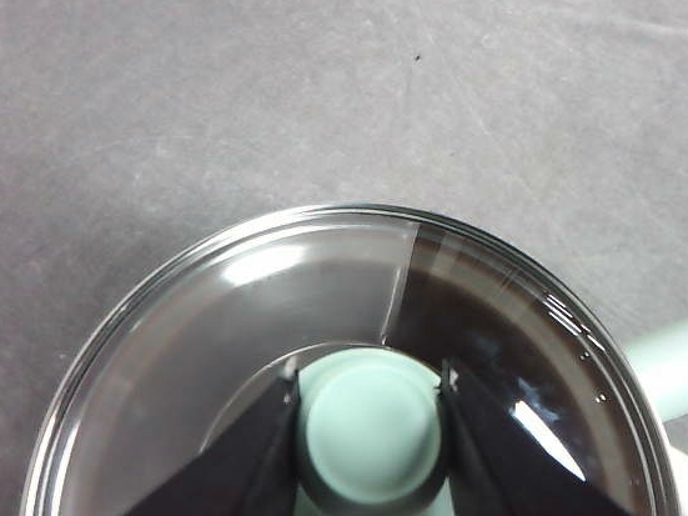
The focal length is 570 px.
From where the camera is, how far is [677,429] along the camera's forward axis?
0.961 ft

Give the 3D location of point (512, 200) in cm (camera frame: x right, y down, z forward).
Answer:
(10.8, -3.7, 35.7)

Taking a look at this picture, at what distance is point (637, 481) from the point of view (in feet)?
0.485

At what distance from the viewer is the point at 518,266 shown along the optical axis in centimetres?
17.4

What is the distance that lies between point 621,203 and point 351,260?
0.251m

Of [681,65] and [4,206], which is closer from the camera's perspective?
[4,206]

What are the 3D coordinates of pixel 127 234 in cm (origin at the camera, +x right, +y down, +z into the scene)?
(-12.5, -1.4, 33.7)

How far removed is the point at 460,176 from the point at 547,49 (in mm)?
144

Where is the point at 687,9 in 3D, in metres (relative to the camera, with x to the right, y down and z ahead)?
(0.281, -0.204, 0.449)

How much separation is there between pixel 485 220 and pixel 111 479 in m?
0.259

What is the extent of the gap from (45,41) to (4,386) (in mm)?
249

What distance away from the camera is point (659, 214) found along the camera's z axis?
35.5 centimetres

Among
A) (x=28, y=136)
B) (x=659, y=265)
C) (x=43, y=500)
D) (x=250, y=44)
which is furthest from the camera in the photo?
(x=250, y=44)

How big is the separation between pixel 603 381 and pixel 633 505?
3.2 centimetres

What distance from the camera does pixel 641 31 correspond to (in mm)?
435

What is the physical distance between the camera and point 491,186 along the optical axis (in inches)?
14.25

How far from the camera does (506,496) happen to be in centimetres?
7.5

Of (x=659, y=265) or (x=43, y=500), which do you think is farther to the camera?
(x=659, y=265)

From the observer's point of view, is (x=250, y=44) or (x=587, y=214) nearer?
(x=587, y=214)

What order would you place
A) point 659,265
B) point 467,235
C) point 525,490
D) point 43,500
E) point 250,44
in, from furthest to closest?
point 250,44
point 659,265
point 467,235
point 43,500
point 525,490

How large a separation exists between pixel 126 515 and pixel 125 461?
0.090m

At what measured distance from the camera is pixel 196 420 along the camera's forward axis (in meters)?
0.171

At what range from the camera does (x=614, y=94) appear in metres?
0.402
